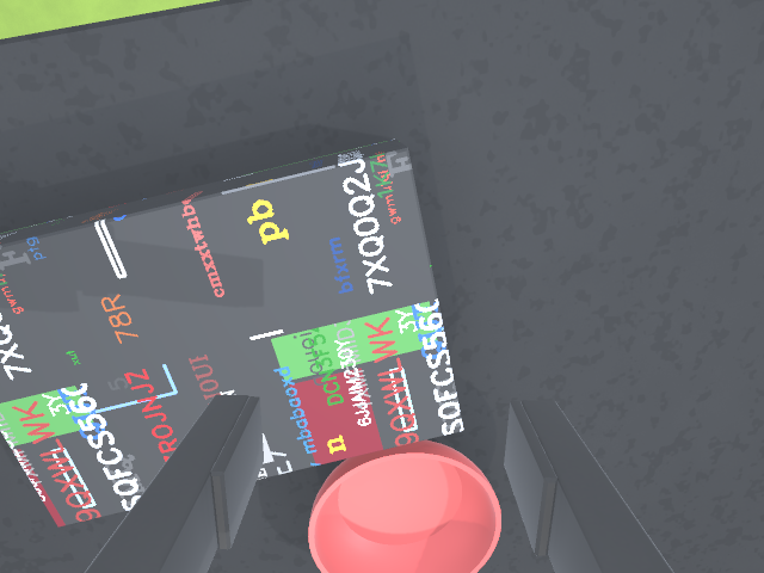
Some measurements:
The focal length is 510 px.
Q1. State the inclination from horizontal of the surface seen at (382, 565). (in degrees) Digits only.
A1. 55

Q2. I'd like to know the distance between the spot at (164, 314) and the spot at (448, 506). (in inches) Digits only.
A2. 6

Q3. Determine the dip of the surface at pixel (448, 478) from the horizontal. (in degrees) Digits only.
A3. 0

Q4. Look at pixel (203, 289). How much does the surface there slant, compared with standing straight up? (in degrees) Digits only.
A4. 90

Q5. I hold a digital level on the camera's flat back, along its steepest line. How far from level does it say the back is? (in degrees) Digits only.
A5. 21

